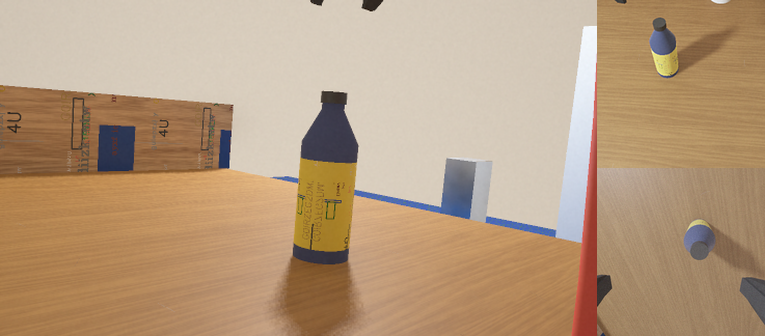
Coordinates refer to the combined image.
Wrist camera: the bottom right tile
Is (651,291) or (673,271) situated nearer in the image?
(673,271)

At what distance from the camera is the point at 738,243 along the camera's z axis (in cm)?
36.1

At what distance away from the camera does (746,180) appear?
29.8 cm

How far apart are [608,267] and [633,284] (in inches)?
5.37

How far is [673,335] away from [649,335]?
0.489ft

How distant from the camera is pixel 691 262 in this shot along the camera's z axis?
0.408m

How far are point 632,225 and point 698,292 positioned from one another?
36.6 centimetres

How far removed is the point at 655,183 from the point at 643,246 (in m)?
0.216

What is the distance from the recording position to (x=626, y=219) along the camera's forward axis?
38.1 centimetres

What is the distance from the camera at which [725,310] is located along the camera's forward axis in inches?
18.49

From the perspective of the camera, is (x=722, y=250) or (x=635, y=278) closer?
(x=722, y=250)

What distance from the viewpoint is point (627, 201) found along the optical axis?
0.357 metres

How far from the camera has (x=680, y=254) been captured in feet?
1.323

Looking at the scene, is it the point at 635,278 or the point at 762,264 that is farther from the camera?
the point at 635,278

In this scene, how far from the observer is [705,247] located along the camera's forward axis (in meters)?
0.180

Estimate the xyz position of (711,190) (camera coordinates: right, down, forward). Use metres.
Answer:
(0.085, -0.172, 0.316)

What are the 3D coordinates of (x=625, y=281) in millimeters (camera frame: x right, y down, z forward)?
(-257, 133, 493)
